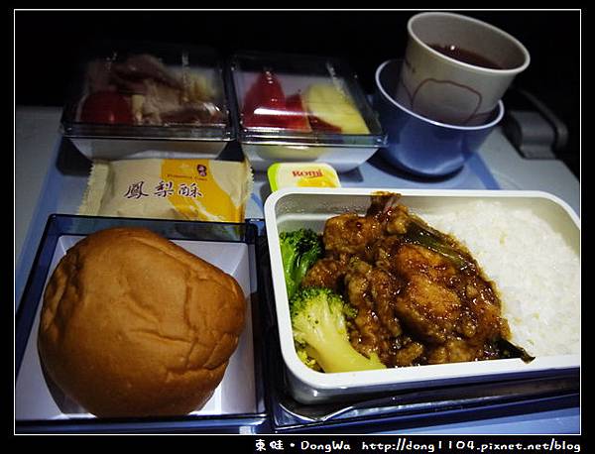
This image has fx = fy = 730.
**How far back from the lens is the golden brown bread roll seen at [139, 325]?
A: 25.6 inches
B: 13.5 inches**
B

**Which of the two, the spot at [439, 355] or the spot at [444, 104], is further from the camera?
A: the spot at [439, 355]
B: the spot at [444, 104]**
B

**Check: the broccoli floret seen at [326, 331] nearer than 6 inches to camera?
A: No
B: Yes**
A

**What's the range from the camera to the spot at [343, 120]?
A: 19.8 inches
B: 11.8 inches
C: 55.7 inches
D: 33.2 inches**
A

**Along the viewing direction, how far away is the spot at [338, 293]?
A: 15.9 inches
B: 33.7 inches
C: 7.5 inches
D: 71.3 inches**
A

